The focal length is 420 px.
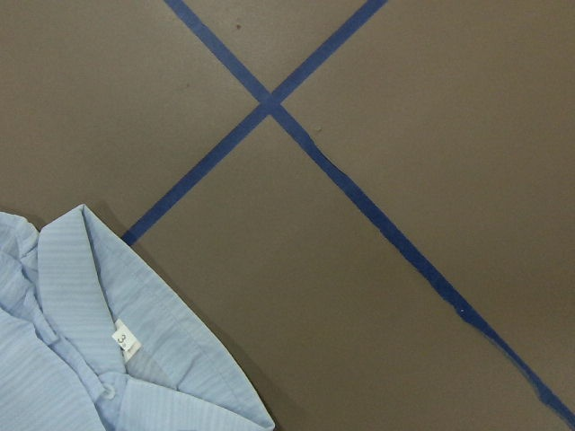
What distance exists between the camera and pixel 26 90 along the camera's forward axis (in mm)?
309

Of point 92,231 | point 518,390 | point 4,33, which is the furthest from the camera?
point 4,33

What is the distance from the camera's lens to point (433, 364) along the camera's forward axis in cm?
26.2

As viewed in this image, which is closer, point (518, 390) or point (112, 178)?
point (518, 390)

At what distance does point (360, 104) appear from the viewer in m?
0.280

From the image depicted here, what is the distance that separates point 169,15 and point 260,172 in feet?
0.444

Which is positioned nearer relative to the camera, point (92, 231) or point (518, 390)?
point (518, 390)

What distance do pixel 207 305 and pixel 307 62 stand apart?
0.594 ft

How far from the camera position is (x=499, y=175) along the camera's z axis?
266 mm

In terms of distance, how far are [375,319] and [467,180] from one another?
10.8cm

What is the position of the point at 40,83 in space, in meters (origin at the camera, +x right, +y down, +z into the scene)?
(-0.184, -0.097, 0.308)

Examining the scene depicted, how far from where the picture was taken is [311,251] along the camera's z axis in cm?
27.7

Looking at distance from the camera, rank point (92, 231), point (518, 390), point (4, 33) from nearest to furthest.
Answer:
point (518, 390)
point (92, 231)
point (4, 33)

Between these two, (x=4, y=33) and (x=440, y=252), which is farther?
(x=4, y=33)

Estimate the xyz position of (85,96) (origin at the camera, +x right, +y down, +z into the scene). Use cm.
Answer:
(-14.8, -8.6, 30.3)

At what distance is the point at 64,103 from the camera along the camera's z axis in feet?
1.000

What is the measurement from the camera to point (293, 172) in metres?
0.283

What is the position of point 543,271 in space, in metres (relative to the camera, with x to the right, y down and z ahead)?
(0.158, 0.036, 0.258)

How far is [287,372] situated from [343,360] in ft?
0.123

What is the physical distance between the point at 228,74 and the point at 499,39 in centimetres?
18.2

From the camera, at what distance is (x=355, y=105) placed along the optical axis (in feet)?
0.920

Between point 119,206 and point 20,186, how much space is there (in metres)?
0.080

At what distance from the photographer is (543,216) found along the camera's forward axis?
0.260 meters
